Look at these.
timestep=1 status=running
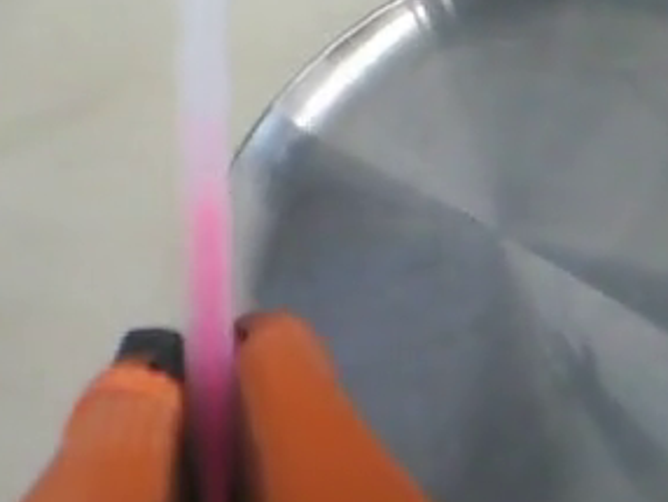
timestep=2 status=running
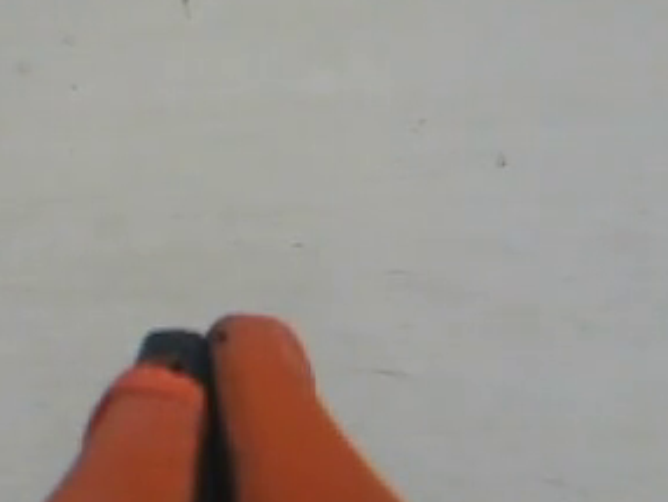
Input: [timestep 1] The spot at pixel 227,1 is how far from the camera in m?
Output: 0.583m.
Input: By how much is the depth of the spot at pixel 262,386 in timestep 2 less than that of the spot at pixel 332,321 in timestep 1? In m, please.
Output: 0.343m.
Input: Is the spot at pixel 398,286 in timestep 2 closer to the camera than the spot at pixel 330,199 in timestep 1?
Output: Yes.
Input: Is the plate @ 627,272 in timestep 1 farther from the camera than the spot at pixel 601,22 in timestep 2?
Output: No.
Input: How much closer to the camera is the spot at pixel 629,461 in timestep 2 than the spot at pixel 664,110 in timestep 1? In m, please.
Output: 0.107m.
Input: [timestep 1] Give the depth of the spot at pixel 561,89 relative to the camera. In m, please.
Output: 0.447m.
